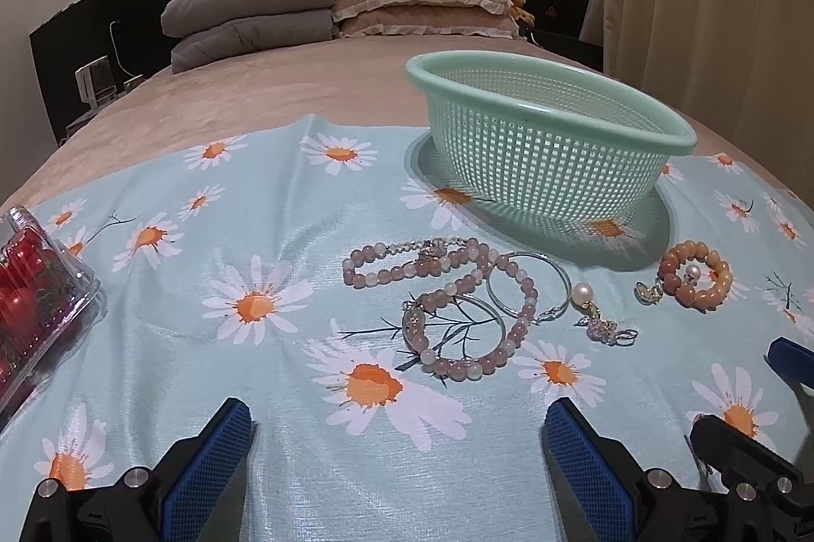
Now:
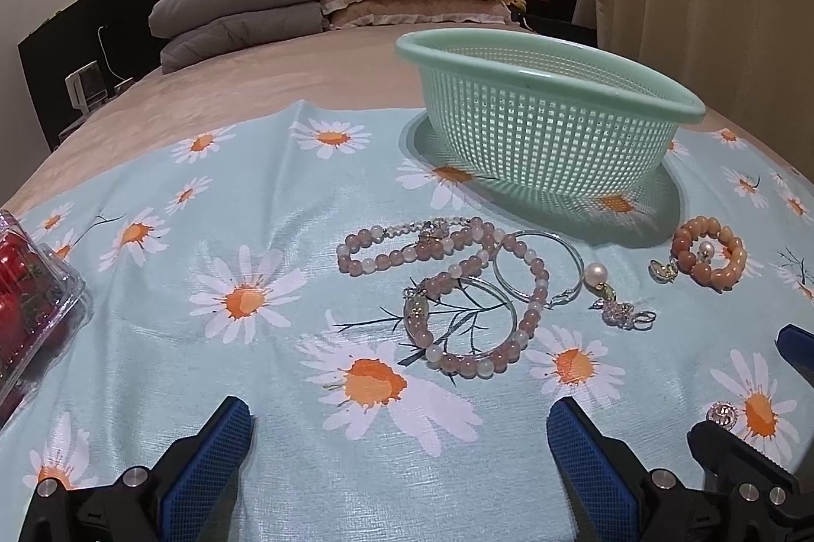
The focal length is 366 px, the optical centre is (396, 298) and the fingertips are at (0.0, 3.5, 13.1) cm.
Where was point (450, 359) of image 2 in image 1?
[442, 363]
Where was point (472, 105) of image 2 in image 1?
[474, 132]
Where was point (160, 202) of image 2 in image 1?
[173, 207]
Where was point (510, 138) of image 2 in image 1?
[507, 165]
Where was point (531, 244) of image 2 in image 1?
[522, 265]
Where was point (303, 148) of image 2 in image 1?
[312, 163]
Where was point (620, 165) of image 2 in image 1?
[611, 193]
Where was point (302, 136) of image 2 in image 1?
[312, 151]
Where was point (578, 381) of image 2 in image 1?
[566, 383]
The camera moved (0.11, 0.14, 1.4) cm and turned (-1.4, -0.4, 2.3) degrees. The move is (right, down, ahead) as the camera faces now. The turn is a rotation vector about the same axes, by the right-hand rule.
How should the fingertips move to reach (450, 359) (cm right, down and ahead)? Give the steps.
Match in image 1: (442, 363)
Lens distortion: small
Corrected for the turn = (442, 363) rotated by (1.4, 0.4, -2.3) degrees = (447, 352)
Disparity in y = 352 − 359 = -7 px, too small to triangulate
Estimated depth ≈ 12.3 cm
Right of the camera = (x − centre x) × depth ÷ focal length = (450 − 396) × 12.3 ÷ 366 = 1.8 cm
Down from the camera = (y − centre y) × depth ÷ focal length = (359 − 298) × 12.3 ÷ 366 = 2.1 cm
From the fingertips = (right, down, depth) − fingertips = (1.8, 2.1, 12.3) − (0.0, 3.5, 13.1) = (1.8, -1.4, -0.8) cm
If I closed now, would that point be between the fingertips? maybe
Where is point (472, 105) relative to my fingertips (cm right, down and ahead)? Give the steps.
Match in image 1: (474, 132)
Lens distortion: too large to triangulate
Estimated depth ≈ 15.7 cm
Right of the camera ≈ 3.7 cm
Down from the camera ≈ -9.4 cm
From the fingertips = (right, down, depth) − fingertips = (3.7, -9.4, 15.7) − (0.0, 3.5, 13.1) = (3.7, -12.9, 2.6) cm
If I closed now, would that point be between the fingertips? no
